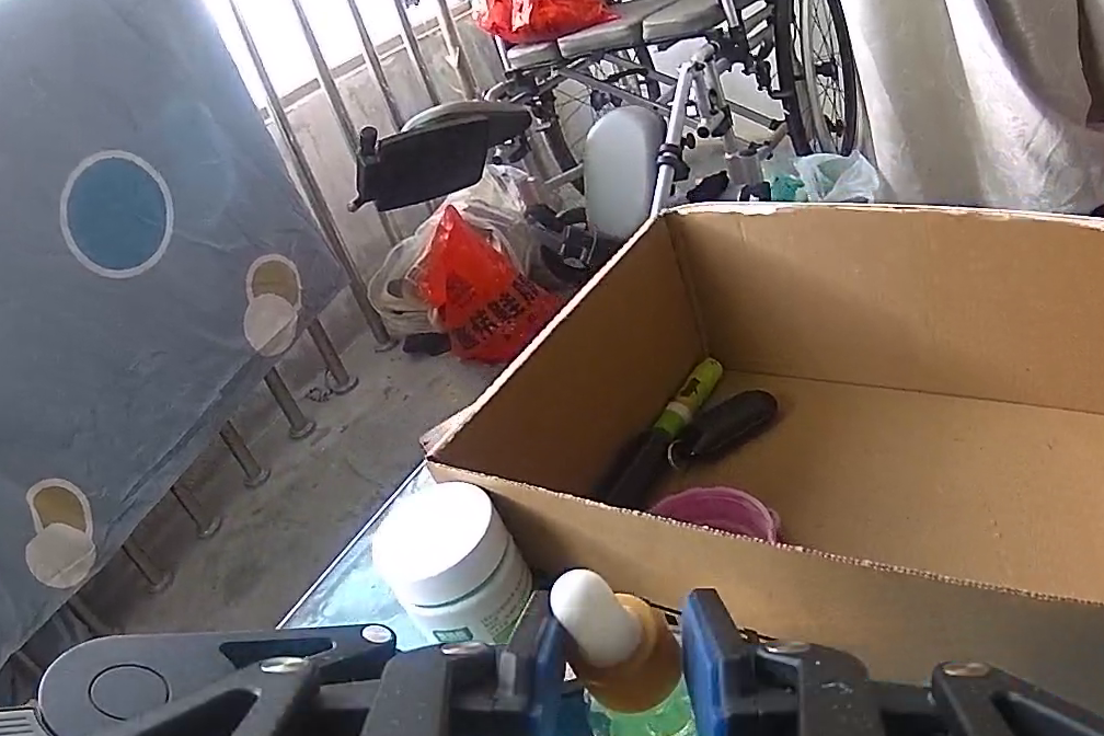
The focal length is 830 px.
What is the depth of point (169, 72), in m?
1.229
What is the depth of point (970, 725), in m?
0.075
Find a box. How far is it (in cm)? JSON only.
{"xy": [1005, 463], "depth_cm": 39.8}
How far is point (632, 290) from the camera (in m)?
0.451
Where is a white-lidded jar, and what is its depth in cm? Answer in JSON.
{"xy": [446, 558], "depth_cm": 30.4}
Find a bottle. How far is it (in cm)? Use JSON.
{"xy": [622, 646], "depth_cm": 13.3}
